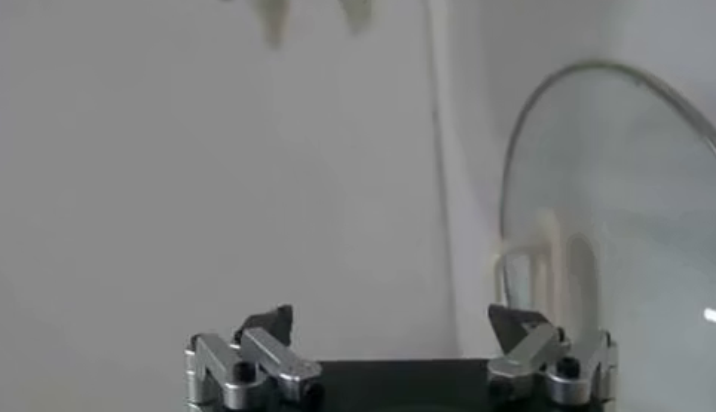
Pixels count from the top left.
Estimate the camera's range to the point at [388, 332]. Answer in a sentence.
Seen from the camera, the point at [388, 332] lies at a depth of 692 mm.

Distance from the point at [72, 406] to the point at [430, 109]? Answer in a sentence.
The straight-line distance between the point at [430, 109] and the point at [72, 406] is 635 mm.

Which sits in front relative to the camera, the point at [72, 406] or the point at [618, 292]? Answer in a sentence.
Between the point at [618, 292] and the point at [72, 406], the nearer to the camera turns out to be the point at [618, 292].

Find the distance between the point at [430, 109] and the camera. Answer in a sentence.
The camera is separated from the point at [430, 109] by 654 mm.

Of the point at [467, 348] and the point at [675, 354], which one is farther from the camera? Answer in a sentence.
Comparing the point at [467, 348] and the point at [675, 354], the more distant object is the point at [467, 348].

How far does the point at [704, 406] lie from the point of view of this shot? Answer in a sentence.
In this image, the depth of the point at [704, 406] is roughly 229 mm.

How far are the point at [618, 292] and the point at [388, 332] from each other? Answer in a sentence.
The segment joining the point at [618, 292] and the point at [388, 332] has a length of 439 mm.

